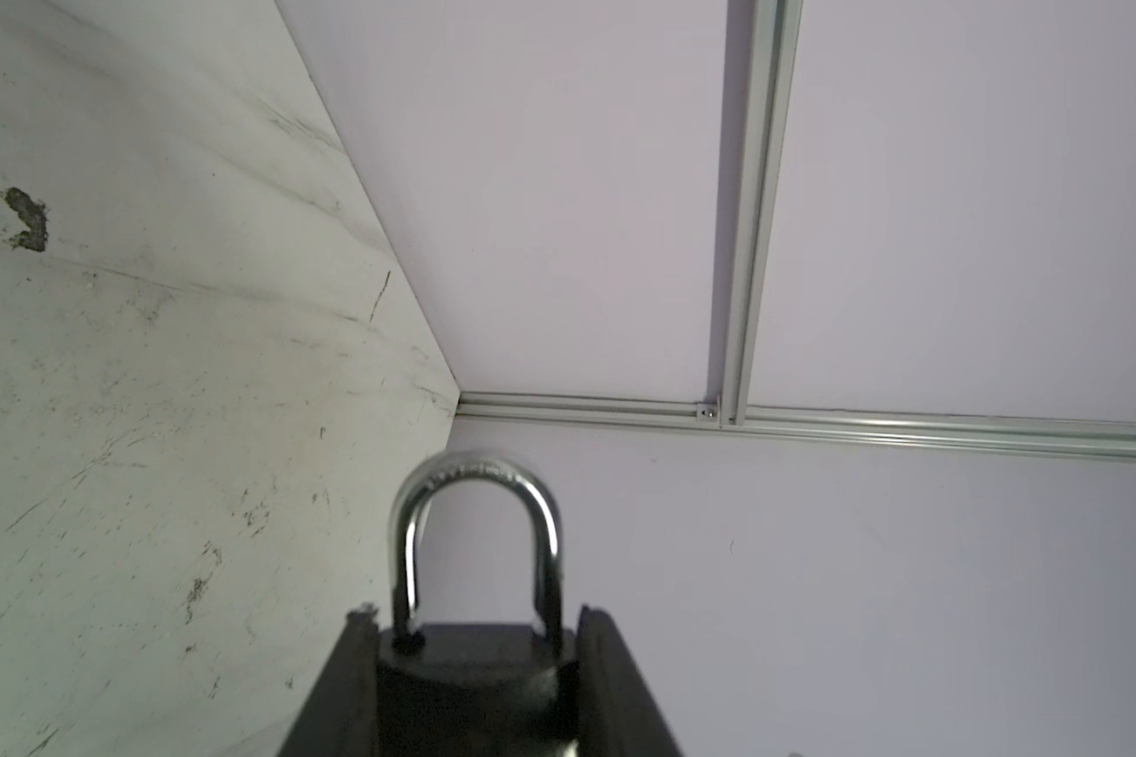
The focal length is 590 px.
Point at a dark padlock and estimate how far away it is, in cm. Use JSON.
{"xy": [475, 688], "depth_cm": 7.9}
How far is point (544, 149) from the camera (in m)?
0.566
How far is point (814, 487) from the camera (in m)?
0.742
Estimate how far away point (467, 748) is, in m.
0.079
